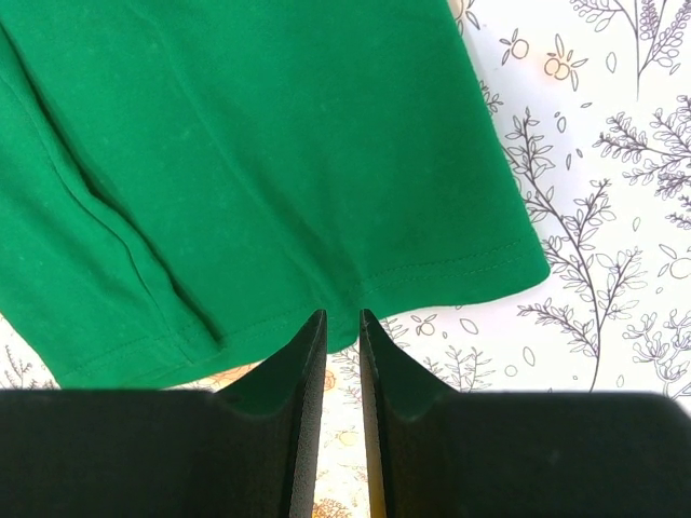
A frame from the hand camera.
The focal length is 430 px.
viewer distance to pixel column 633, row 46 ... 139 mm.
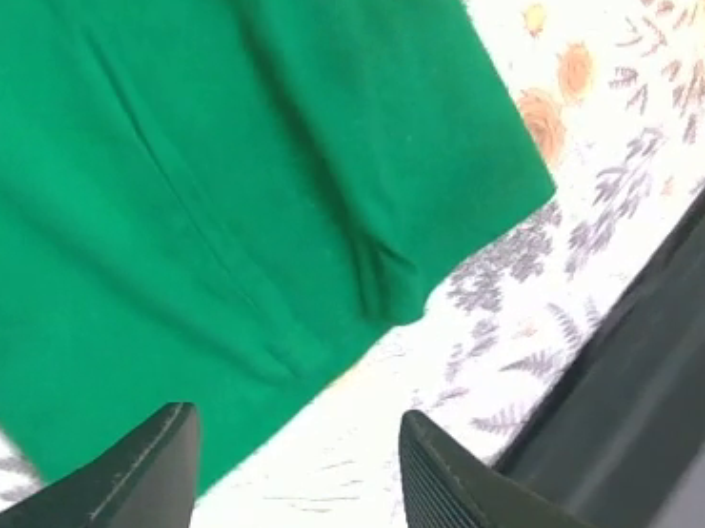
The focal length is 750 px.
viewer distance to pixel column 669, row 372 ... 447 mm.
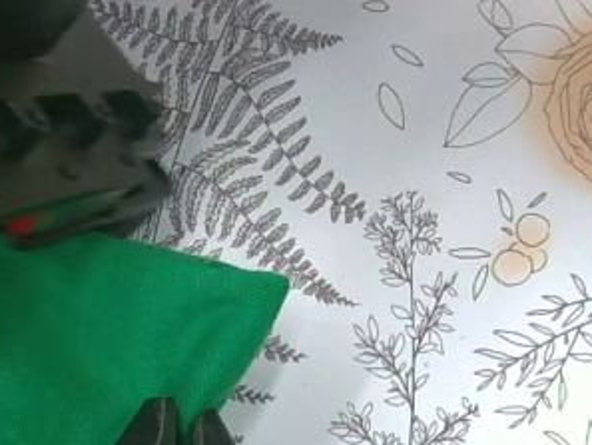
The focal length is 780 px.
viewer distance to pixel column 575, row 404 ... 193 mm.
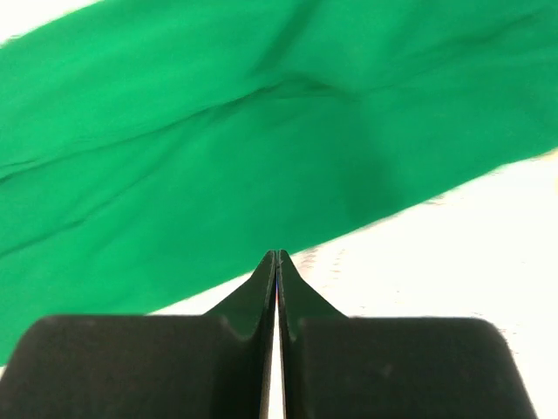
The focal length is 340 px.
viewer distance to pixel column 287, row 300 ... 90 mm.
